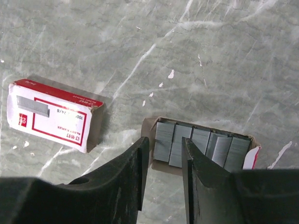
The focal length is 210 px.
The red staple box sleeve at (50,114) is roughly 4.0 cm across.
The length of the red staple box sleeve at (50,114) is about 7.1 cm.
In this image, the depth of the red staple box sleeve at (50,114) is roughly 15.7 cm.
